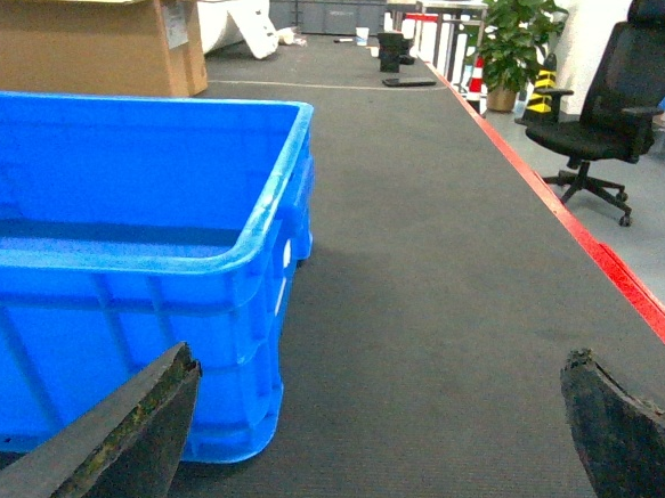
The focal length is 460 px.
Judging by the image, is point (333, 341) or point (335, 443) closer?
point (335, 443)

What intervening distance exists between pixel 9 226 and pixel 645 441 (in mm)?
666

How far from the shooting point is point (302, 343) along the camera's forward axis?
0.417m

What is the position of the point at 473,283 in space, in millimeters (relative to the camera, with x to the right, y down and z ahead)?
(160, 39, 509)

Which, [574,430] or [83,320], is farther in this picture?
[83,320]

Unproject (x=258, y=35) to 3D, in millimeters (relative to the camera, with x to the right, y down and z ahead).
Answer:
(-290, -843, 1812)

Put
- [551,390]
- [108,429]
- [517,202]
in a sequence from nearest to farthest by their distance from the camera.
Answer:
[108,429] < [551,390] < [517,202]

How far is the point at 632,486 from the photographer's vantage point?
78 millimetres

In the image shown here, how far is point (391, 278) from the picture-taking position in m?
0.512

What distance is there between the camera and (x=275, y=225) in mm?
303

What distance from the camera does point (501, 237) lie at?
60.6cm

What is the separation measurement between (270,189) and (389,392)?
19.2cm

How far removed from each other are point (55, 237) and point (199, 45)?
90.3 cm

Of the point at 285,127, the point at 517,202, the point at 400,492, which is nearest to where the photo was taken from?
the point at 400,492

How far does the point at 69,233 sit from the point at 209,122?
0.229m

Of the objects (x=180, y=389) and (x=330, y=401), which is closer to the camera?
(x=180, y=389)

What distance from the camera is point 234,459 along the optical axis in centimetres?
30.1

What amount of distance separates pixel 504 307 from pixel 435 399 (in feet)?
0.516

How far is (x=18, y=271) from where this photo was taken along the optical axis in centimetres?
23.2

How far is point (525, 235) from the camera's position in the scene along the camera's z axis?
614mm

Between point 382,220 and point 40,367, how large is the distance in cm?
46.0

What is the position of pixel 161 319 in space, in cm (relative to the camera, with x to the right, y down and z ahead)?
(-9.0, 3.7, 24.2)

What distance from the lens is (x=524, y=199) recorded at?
71.5 centimetres
